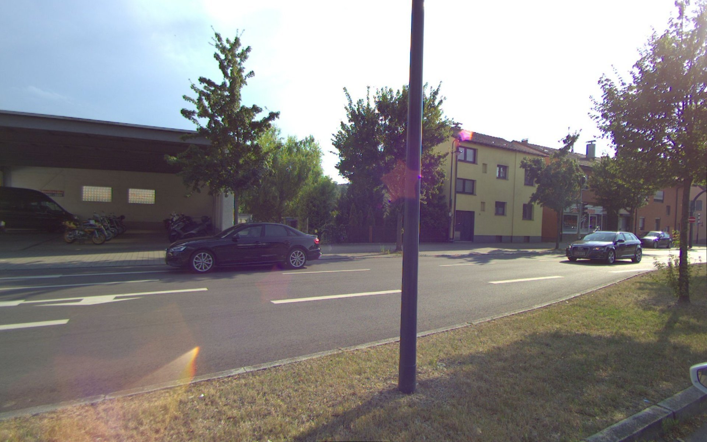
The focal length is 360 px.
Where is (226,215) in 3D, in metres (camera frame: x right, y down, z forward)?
(-6.26, -0.38, 17.45)

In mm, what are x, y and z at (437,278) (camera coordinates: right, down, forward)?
(2207, 1426, 9892)

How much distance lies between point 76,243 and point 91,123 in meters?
5.07

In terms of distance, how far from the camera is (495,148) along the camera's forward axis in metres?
27.7

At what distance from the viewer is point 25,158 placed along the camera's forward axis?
25.7m

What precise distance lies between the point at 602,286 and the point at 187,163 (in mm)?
13451

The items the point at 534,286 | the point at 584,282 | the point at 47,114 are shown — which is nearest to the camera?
the point at 534,286

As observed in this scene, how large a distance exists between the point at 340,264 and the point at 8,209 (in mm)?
21868

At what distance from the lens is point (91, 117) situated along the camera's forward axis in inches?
575

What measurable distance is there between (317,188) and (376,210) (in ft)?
16.2

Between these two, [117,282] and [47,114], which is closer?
[117,282]

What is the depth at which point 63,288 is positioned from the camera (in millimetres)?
7253

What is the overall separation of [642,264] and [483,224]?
13.2 m

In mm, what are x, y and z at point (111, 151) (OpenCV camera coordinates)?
(-14647, -4178, 21724)

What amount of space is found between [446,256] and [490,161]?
47.4ft

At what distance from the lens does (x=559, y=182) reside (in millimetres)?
22998

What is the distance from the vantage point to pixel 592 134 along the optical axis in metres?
7.61

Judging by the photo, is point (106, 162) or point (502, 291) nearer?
point (502, 291)

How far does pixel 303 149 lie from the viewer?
99.5ft

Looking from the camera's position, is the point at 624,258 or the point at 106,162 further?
the point at 106,162

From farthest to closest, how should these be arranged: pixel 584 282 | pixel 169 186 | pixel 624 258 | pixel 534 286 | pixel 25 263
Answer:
pixel 169 186
pixel 624 258
pixel 25 263
pixel 584 282
pixel 534 286

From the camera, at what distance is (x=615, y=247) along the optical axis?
1604 cm

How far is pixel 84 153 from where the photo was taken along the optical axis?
21.1 m
